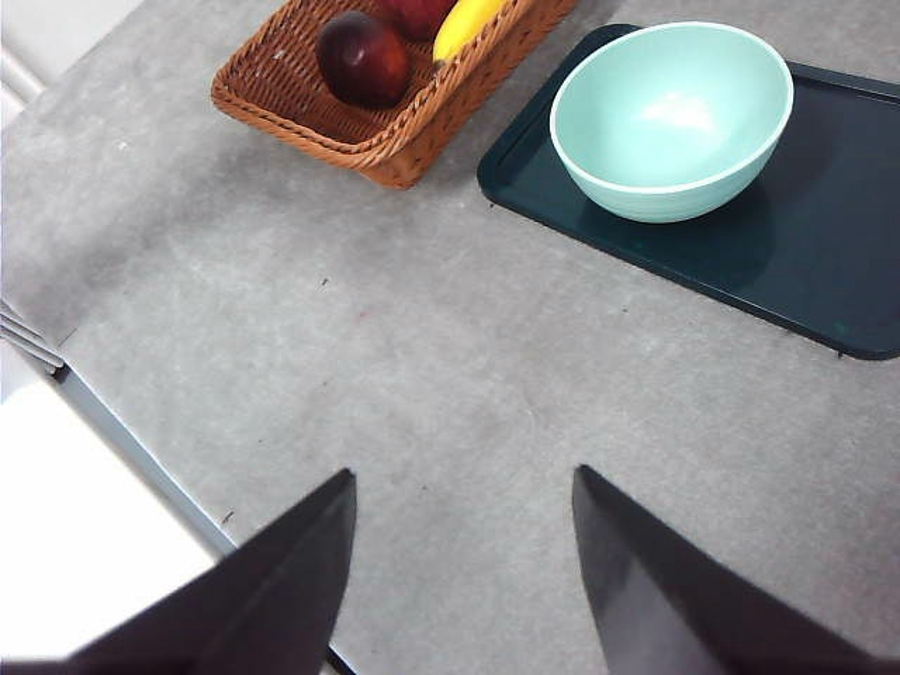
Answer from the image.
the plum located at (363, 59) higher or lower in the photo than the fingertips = higher
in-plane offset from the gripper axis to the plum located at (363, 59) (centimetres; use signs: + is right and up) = -6.7, 9.1
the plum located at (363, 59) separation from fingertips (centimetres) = 38.7
